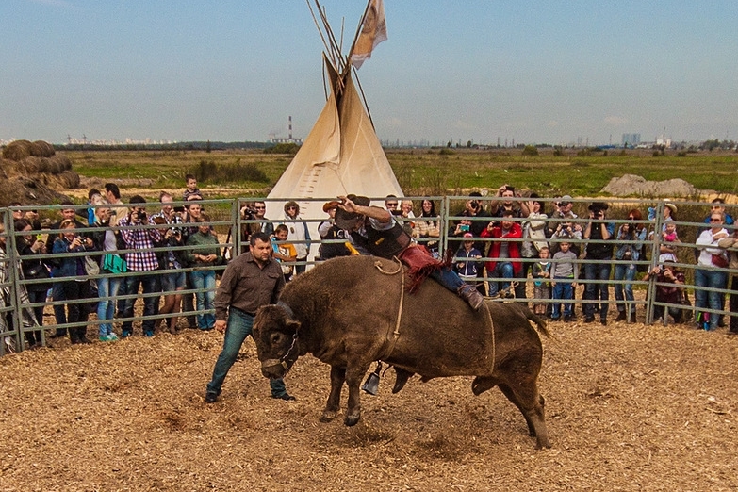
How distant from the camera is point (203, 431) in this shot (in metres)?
5.97

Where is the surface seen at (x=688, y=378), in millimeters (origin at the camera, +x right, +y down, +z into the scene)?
(3466, 1436, 7749)

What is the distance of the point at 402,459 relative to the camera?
5.46 m

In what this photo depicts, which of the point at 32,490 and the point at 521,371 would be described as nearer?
the point at 32,490

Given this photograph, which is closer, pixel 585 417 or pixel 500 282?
pixel 585 417

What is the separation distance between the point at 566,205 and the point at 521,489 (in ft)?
20.0

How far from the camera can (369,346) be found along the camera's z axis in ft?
17.6

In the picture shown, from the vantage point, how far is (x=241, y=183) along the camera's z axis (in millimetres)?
40418

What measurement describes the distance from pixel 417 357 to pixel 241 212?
4796mm

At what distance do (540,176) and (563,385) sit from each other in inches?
1581

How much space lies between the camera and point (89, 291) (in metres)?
8.76

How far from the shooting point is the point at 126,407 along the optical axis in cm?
651

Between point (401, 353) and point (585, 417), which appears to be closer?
point (401, 353)

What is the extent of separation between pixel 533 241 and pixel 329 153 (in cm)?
423

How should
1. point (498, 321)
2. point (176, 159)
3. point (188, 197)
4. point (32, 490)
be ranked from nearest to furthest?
1. point (32, 490)
2. point (498, 321)
3. point (188, 197)
4. point (176, 159)

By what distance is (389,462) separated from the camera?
212 inches

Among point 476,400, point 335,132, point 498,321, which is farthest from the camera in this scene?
point 335,132

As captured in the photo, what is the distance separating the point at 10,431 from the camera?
5866mm

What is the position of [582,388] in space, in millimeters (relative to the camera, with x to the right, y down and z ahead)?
(2210, 1475, 7378)

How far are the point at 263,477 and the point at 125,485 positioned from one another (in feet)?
3.09

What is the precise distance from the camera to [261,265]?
21.4 feet

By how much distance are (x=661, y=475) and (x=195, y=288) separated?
5995 mm

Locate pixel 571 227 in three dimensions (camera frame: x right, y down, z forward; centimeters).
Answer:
(293, -27, 1032)
